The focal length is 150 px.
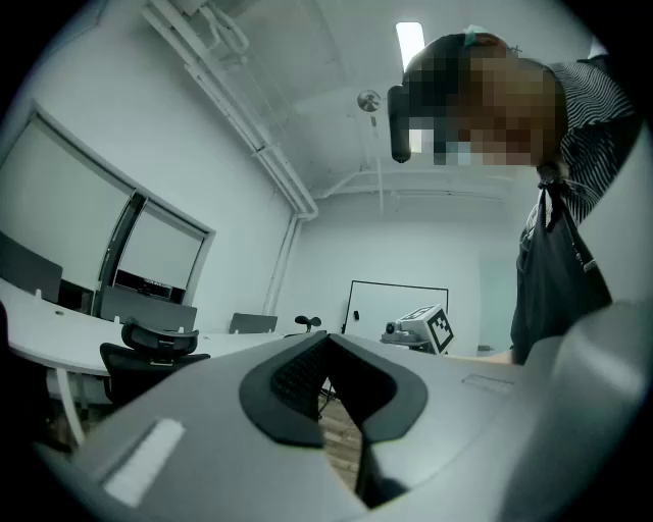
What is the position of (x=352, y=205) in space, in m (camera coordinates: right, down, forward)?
(0.496, -0.987, 2.819)

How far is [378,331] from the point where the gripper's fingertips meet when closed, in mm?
1958

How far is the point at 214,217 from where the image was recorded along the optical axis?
1398mm

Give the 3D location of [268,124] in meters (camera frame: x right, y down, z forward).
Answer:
(-0.875, -2.015, 1.824)

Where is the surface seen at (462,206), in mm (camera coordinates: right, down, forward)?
(2474, -923, 2175)

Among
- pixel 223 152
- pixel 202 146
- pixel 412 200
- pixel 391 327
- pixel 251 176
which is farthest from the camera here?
pixel 412 200

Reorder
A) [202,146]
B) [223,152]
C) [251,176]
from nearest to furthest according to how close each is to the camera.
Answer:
[202,146]
[223,152]
[251,176]

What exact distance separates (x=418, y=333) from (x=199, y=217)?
71.20 inches

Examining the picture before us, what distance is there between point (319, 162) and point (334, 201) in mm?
795

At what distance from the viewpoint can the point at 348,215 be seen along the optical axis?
2.75 meters

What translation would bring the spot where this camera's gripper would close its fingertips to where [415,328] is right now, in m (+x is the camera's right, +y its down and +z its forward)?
(0.133, 0.060, 0.100)

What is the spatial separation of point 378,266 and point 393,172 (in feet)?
5.22

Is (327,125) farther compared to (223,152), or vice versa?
(327,125)

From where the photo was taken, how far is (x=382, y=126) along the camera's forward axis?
1712mm

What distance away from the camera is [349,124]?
178.7 cm

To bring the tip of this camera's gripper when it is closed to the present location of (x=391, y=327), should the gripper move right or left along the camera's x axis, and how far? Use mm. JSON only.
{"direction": "right", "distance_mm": 109}

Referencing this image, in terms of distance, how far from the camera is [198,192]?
118.6cm

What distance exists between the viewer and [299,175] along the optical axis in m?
2.78

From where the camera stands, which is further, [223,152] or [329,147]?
[329,147]

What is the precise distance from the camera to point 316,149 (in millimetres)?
2259

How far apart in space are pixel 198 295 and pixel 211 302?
7.17 inches

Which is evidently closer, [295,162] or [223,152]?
[223,152]

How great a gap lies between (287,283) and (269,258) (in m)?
0.56

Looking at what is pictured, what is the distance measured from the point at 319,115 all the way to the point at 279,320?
3.18 metres

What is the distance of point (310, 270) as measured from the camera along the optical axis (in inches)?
100.09

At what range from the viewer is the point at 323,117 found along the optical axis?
1.73 m

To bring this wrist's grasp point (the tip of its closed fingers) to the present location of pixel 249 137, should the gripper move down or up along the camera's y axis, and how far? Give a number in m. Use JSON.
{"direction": "up", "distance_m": 1.411}
